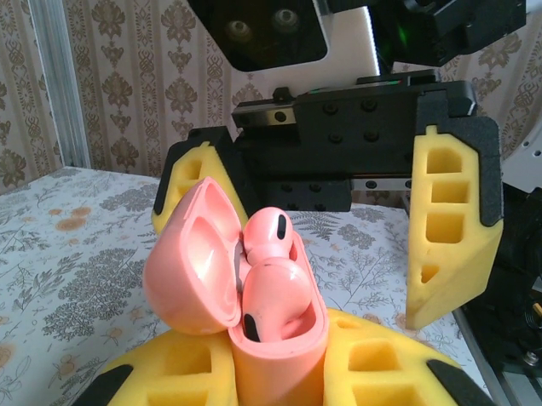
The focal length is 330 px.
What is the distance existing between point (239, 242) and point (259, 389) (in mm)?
42

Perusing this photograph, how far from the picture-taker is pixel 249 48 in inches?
4.98

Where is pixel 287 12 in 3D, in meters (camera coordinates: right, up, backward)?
(0.005, 0.062, -0.107)

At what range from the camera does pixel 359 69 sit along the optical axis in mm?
143

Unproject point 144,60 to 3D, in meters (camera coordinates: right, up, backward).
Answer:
(-0.252, 0.283, -0.657)

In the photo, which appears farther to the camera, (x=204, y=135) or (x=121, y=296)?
(x=121, y=296)

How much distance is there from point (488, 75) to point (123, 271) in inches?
26.05

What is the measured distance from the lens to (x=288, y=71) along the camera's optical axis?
15.0 cm

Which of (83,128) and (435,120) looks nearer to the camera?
(435,120)

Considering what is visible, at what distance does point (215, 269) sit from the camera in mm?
73

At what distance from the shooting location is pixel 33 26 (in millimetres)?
630

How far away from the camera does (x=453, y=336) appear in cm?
34.8

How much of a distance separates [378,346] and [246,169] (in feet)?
0.407

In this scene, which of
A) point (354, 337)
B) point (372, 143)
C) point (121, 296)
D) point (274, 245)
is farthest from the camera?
point (121, 296)

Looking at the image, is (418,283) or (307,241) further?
(307,241)

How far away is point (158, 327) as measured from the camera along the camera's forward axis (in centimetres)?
33.3

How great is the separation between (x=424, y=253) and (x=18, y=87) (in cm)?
76.9

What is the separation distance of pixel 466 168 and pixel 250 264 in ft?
0.241

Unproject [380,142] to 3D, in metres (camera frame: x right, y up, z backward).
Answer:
(0.048, 0.027, -0.145)

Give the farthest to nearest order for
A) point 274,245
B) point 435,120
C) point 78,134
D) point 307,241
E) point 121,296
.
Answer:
1. point 78,134
2. point 307,241
3. point 121,296
4. point 435,120
5. point 274,245

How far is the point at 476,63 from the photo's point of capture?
0.567m

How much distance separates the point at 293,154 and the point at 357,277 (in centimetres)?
30.7

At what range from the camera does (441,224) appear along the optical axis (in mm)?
102
